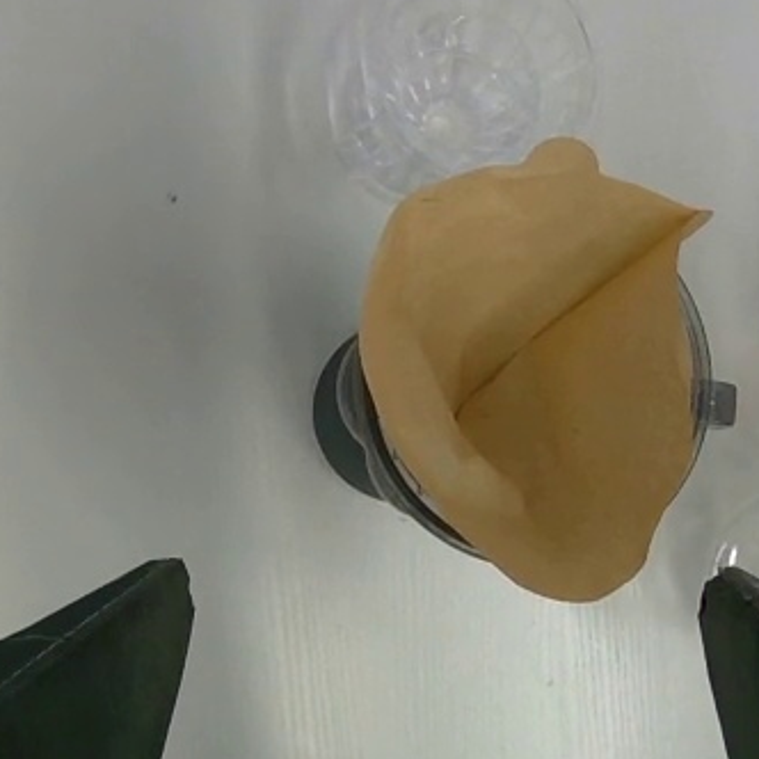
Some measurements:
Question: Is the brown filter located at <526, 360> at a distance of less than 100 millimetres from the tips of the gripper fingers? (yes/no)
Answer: No

